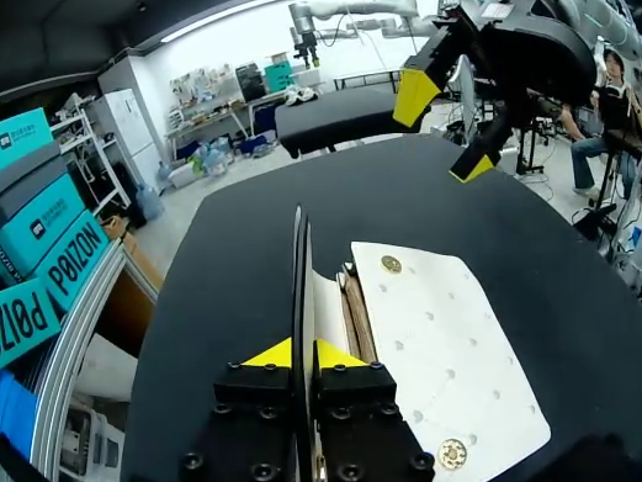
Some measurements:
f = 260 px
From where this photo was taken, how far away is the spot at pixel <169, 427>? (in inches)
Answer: About 7.9in
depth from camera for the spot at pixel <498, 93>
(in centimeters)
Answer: About 15.6cm
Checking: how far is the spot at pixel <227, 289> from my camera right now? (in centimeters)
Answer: About 36.9cm
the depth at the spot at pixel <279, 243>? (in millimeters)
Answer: About 428mm
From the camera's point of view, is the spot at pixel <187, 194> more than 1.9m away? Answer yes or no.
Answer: Yes
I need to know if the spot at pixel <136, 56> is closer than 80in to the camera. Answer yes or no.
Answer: No
